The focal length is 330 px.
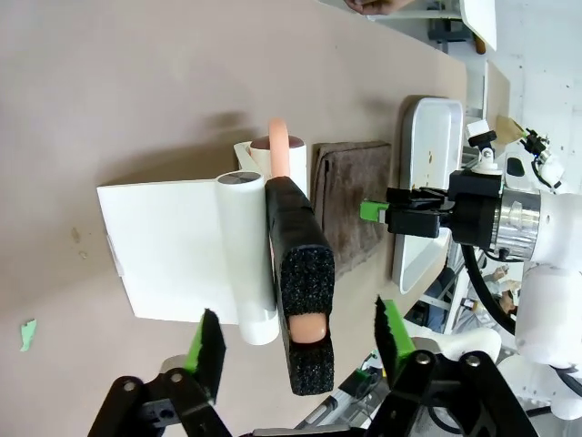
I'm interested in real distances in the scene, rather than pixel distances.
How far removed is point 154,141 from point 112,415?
0.178m

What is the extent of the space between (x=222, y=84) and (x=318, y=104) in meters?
0.120

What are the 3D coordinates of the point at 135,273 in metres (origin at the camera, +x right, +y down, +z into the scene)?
(-0.110, 0.026, 0.205)

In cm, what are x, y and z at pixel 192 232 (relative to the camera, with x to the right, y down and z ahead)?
(-6.2, -0.2, 18.7)

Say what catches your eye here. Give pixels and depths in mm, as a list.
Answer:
- handle (278, 150): 197 mm

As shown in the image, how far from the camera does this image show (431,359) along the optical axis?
99mm

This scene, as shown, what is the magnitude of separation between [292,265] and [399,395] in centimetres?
5.6

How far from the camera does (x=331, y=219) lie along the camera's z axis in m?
0.373

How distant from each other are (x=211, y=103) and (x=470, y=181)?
0.271m

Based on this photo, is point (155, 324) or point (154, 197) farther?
point (155, 324)

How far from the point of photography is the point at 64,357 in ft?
0.598

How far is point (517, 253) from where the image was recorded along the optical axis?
0.302 meters

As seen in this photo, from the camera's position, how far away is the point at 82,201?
0.576 ft

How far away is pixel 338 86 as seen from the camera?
0.333m

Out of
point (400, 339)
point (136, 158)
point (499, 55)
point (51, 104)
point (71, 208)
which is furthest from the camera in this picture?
point (499, 55)

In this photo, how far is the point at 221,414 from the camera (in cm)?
33.0

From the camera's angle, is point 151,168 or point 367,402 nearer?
point 151,168

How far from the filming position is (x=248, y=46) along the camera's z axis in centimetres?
23.5
